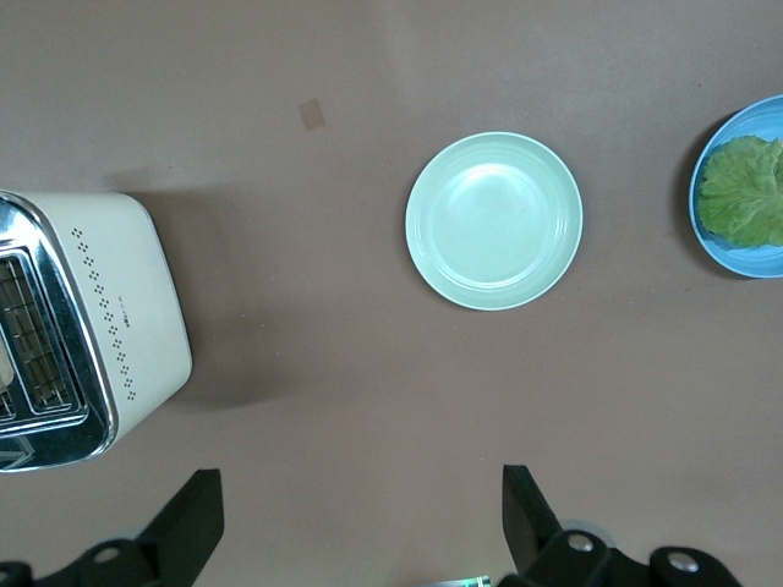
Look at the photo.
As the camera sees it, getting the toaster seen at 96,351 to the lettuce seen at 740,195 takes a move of 24.9 inches right, 6.2 inches up and 3.7 inches forward.
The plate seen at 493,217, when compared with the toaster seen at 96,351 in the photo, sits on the right.
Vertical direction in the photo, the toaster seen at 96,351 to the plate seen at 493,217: up.
